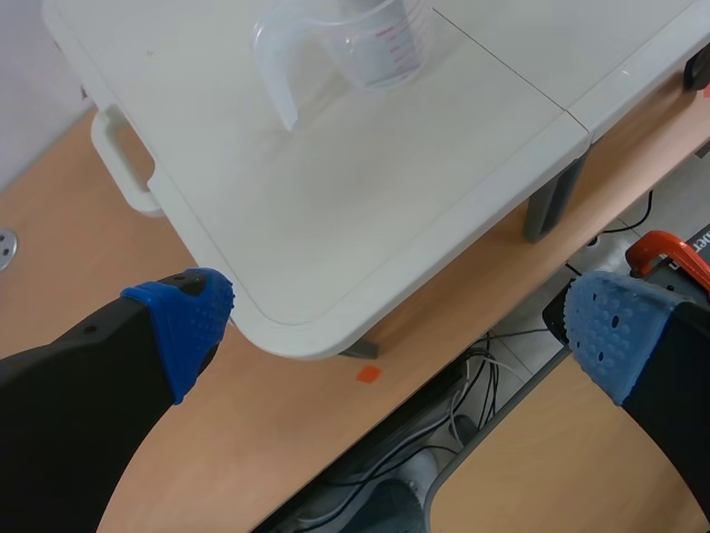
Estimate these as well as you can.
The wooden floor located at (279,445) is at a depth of 51.4 cm.
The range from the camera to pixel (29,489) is 6.1 cm.
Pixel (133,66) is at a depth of 41.9 cm.
